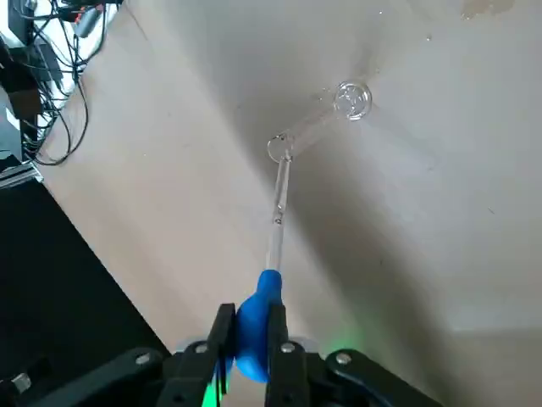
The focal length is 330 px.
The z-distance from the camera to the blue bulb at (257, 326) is 14 cm.
